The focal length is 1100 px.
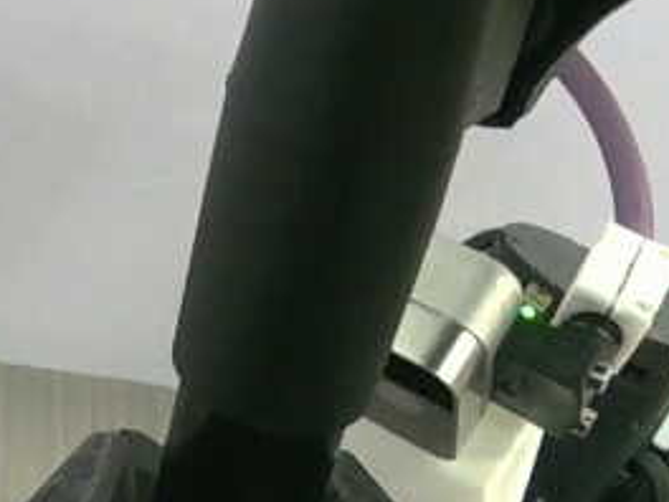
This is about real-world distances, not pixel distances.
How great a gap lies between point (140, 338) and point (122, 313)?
2.3 centimetres

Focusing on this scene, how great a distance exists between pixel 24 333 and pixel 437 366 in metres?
0.56

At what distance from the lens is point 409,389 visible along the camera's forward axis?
0.21 meters

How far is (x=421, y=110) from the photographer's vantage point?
3.74 inches

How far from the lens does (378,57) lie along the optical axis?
0.09 meters

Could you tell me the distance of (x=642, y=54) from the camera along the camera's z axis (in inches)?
27.86

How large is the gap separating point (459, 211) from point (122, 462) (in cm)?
62.5

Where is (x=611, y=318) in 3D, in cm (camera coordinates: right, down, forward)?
(6.0, 1.5, 24.4)

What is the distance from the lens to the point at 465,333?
0.19 metres

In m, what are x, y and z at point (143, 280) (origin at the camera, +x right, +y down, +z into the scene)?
(-0.126, 0.020, 0.710)

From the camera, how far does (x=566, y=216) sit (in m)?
0.76

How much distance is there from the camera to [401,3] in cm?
9.0

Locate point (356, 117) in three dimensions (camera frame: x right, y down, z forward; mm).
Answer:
(2, -11, 94)

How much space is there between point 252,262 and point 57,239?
1.991ft

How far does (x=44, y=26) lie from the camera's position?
2.033 ft

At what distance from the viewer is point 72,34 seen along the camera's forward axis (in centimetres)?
62.5
